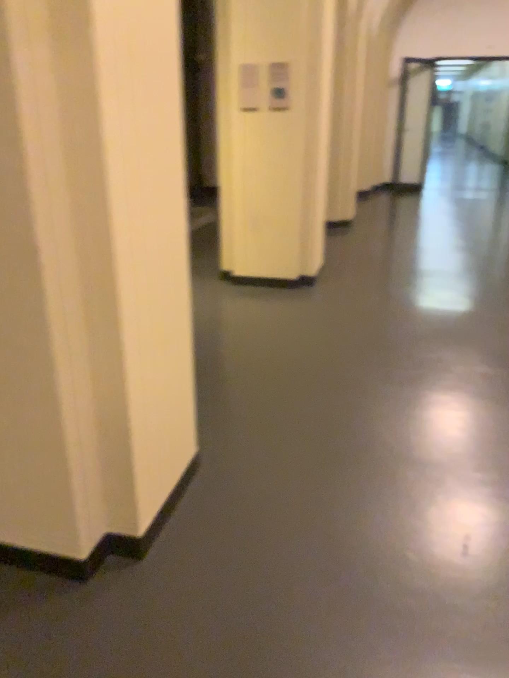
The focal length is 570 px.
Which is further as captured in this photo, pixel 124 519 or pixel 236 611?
pixel 124 519

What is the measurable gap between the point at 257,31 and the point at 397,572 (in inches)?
150

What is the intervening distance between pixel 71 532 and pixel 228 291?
3.08 metres

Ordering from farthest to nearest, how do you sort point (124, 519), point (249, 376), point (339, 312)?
point (339, 312) > point (249, 376) > point (124, 519)

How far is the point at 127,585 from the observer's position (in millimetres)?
1799

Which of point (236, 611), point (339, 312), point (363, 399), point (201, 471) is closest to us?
point (236, 611)

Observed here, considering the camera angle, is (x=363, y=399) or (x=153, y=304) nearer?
(x=153, y=304)

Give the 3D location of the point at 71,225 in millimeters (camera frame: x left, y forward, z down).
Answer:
(476, 1500, -279)

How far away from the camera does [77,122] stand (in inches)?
56.9

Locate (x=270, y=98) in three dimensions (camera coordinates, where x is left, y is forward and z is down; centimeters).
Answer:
(-13, 430, -176)

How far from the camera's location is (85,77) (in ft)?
4.70

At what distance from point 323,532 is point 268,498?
27cm

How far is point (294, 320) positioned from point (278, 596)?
2476 mm

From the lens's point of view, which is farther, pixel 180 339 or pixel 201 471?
pixel 201 471

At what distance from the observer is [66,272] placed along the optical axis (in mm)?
1522

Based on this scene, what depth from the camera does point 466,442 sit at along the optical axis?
8.46 feet

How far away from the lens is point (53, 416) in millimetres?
1643

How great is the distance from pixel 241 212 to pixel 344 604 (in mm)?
3406

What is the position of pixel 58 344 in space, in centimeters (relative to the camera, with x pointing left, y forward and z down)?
(54, 159, 4)

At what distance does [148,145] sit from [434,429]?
1.81 meters

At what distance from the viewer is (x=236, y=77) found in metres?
4.28

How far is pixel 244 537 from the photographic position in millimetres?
2000

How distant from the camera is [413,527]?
2059 millimetres
